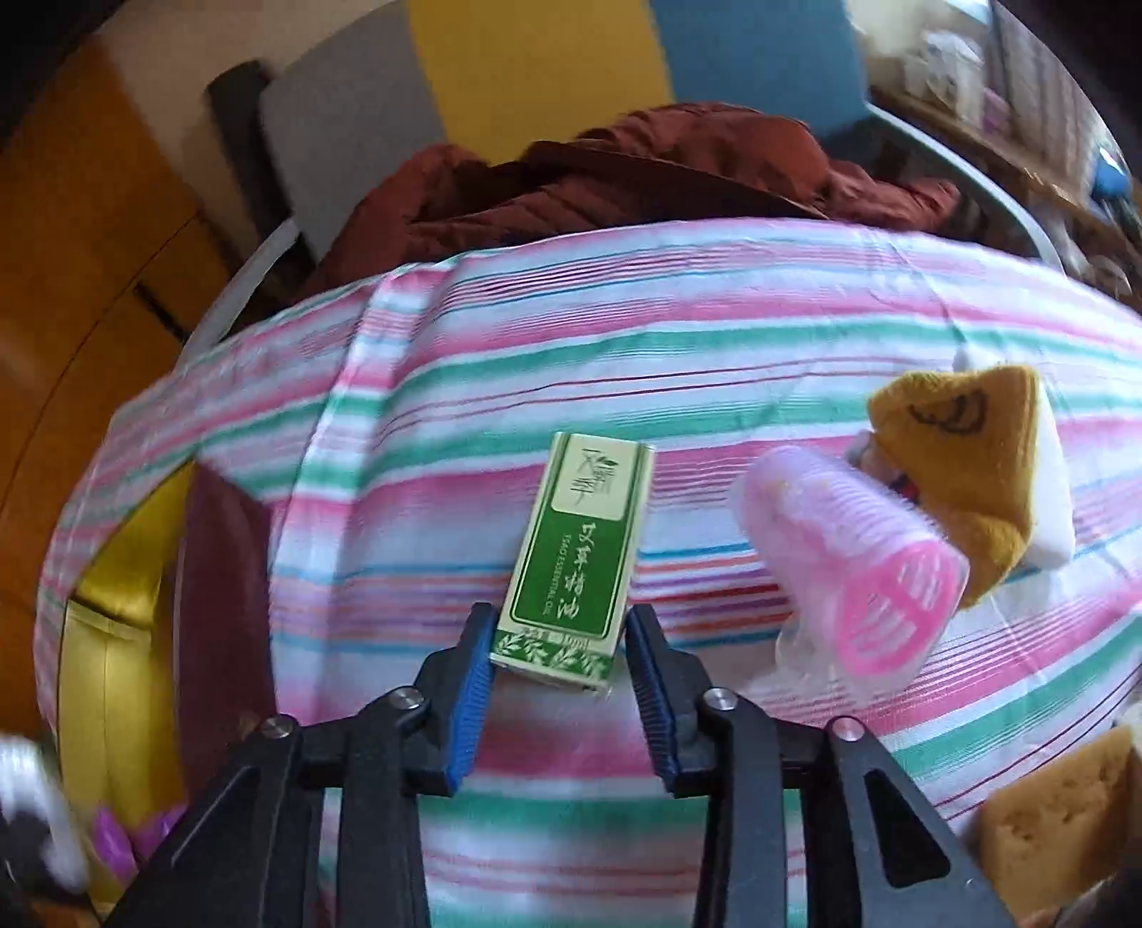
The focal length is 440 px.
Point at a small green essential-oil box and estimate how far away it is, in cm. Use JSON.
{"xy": [577, 542], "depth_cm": 11.1}
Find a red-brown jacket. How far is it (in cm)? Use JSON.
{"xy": [642, 165], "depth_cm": 27.3}
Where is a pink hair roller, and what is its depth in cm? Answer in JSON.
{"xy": [857, 570], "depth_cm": 6.8}
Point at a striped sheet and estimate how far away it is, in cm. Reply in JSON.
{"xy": [714, 322], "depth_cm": 18.4}
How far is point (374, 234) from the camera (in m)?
0.352
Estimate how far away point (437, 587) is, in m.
0.152
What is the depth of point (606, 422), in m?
0.170
